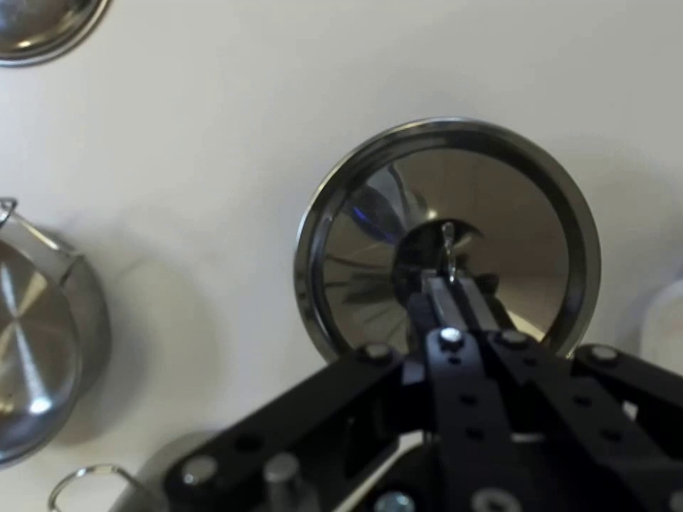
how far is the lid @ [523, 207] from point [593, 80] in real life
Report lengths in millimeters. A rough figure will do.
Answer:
roughly 68 millimetres
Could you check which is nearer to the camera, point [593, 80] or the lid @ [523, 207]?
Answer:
Looks like the lid @ [523, 207].
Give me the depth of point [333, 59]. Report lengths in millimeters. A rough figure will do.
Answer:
205 millimetres, roughly.
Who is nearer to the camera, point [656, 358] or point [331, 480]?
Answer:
Point [331, 480] is closer to the camera.
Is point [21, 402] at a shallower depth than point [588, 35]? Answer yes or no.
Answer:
No.
